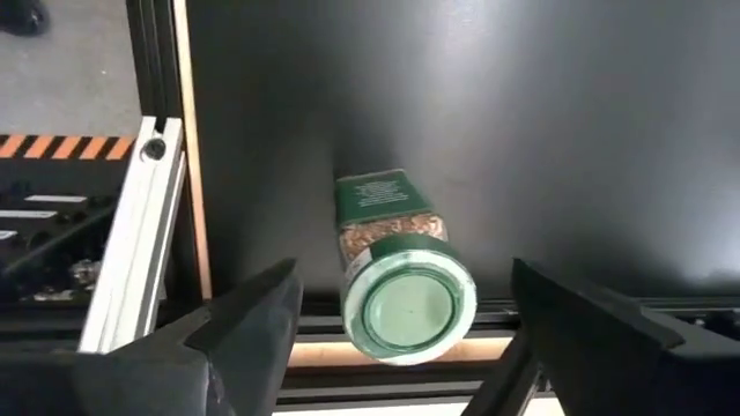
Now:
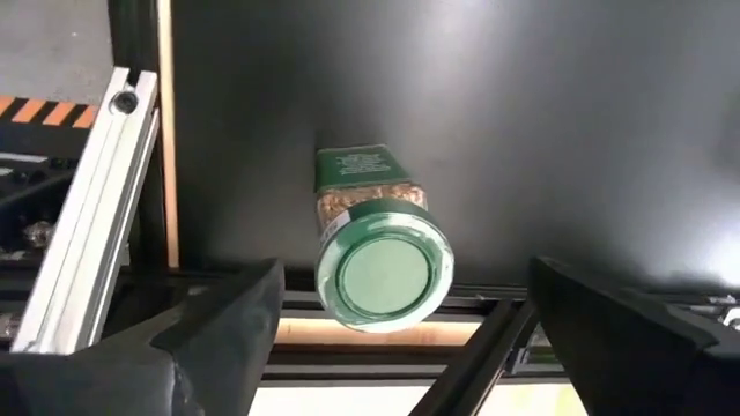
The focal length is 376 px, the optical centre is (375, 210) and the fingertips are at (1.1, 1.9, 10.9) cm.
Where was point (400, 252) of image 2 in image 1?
[422, 286]
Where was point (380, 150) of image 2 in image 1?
[398, 176]
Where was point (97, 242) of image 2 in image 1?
[138, 277]
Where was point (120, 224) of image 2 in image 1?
[158, 261]
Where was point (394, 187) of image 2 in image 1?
[414, 219]
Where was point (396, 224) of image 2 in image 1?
[416, 260]
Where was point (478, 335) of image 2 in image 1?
[510, 350]
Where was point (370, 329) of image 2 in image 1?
[399, 362]
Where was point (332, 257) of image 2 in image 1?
[357, 295]
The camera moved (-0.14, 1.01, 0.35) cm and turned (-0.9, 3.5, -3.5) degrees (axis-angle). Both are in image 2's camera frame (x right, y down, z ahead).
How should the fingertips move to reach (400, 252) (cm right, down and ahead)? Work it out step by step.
Same point in image 1: (422, 286)
Lens distortion: small
Corrected for the turn = (422, 286) rotated by (0.9, -3.5, 3.5) degrees = (394, 281)
Shift in y = 281 − 252 = 29 px
Pixels from centre = 281 − 210 = 71 px
Depth = (focal length × move down − pixels from centre × move ahead) ÷ shift = (376 × 1.01 − 71 × 0.35) ÷ 29 = (379.76 − 24.85) ÷ 29 = 354.91 ÷ 29 = 12.2 cm
Right of the camera = (x − centre x) × depth ÷ focal length = (400 − 375) × 12.2 ÷ 376 = 0.8 cm
Down from the camera = (y − centre y) × depth ÷ focal length = (252 − 210) × 12.2 ÷ 376 = 1.4 cm
Offset = (right, down, depth) − fingertips = (0.8, 1.4, 12.2) − (1.1, 1.9, 10.9) = (-0.3, -0.5, 1.3) cm
Between the fingers? maybe
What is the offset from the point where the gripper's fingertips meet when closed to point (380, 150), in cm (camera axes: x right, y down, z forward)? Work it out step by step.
Same point in image 1: (398, 176)
Lens distortion: small
Corrected for the turn = (398, 176) rotated by (0.9, -3.5, 3.5) degrees = (377, 171)
Shift in y = 171 − 150 = 21 px
Pixels from centre = 171 − 210 = -39 px
Depth = (focal length × move down − pixels from centre × move ahead) ÷ shift = (376 × 1.01 − (-39) × 0.35) ÷ 21 = (379.76 − (-13.65)) ÷ 21 = 393.41 ÷ 21 = 18.7 cm
Right of the camera = (x − centre x) × depth ÷ focal length = (380 − 375) × 18.7 ÷ 376 = 0.2 cm
Down from the camera = (y − centre y) × depth ÷ focal length = (150 − 210) × 18.7 ÷ 376 = -3.0 cm
Offset = (right, down, depth) − fingertips = (0.2, -3.0, 18.7) − (1.1, 1.9, 10.9) = (-0.9, -4.9, 7.8) cm
Between the fingers? no
